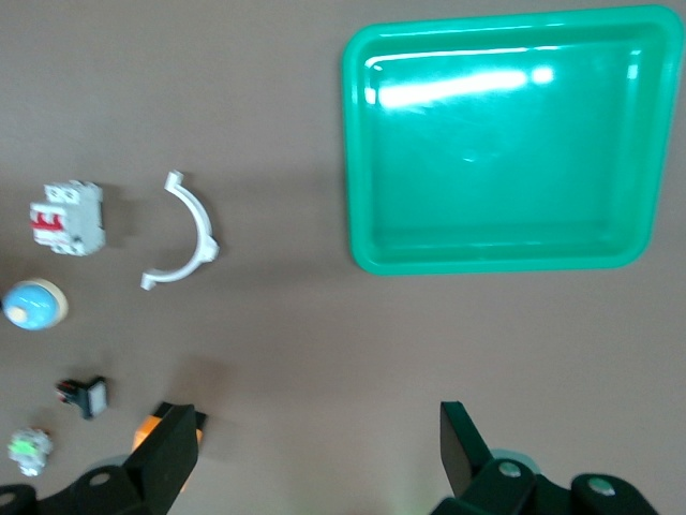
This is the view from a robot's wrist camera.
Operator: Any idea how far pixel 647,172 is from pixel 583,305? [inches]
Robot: 6.7 in.
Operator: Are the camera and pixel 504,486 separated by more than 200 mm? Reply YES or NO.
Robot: NO.
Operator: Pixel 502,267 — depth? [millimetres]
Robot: 476 mm.
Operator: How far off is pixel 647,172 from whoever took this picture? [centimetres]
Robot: 43.5 cm.
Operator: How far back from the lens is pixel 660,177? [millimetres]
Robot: 437 mm.
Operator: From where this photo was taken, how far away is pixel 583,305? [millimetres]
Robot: 511 mm.
